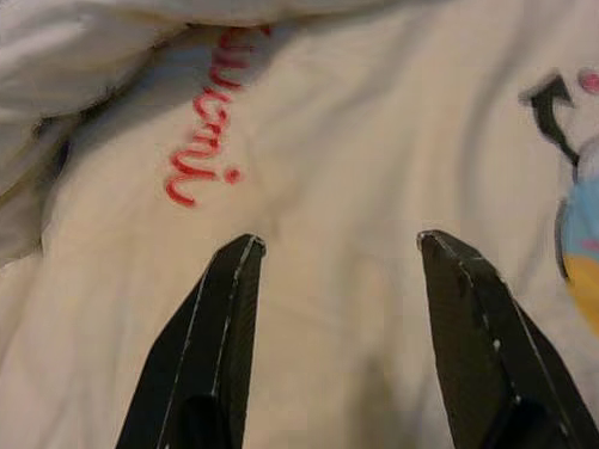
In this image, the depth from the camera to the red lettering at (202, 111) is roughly 0.251 m.
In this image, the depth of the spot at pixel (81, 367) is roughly 0.209 m.
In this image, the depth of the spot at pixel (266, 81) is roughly 0.253 m.
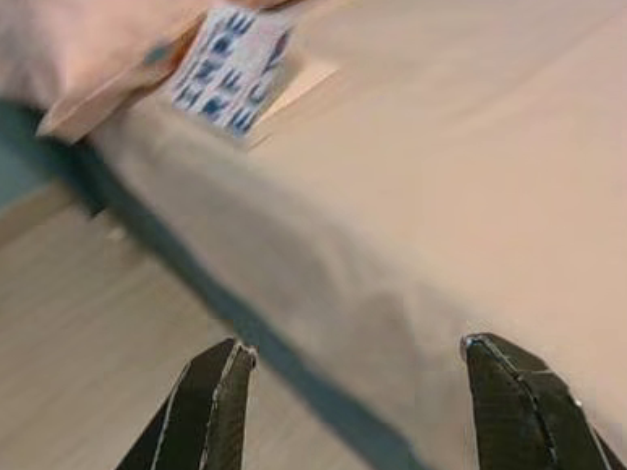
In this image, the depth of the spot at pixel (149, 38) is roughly 0.846 m.
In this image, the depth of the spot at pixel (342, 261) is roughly 0.597 m.
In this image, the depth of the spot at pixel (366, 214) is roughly 0.597 m.
